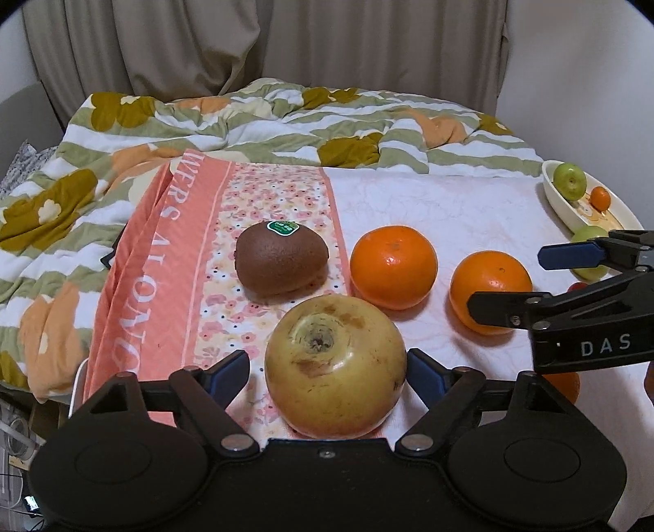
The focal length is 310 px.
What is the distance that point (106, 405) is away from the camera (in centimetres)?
7.2

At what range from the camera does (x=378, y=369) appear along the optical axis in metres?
0.12

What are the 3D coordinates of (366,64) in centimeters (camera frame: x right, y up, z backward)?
(17.4, 99.2, -110.6)

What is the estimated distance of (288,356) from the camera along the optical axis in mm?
122

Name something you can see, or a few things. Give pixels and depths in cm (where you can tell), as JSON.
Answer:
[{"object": "big yellow fruit", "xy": [335, 368], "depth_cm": 11.5}, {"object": "brown kiwi", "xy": [282, 260], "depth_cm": 19.0}, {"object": "folded salmon floral cloth", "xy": [171, 266], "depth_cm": 22.5}, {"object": "tiny orange fruit", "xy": [600, 197]}]

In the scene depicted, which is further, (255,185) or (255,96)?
(255,96)

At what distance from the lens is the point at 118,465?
0.144 feet

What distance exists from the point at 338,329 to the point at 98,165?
0.86 m

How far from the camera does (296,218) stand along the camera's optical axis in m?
0.27

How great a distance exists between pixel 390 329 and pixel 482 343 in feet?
0.33

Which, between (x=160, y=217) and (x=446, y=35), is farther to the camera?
(x=446, y=35)

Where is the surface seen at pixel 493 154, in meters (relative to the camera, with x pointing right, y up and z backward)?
(0.502, 0.398, -0.771)

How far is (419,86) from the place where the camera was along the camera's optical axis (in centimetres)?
120.4

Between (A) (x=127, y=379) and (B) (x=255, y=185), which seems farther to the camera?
(B) (x=255, y=185)

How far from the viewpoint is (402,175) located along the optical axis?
321 mm

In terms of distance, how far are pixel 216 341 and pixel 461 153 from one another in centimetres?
85.6

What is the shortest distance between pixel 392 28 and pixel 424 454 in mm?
1475

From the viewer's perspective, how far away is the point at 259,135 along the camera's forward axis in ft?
2.41
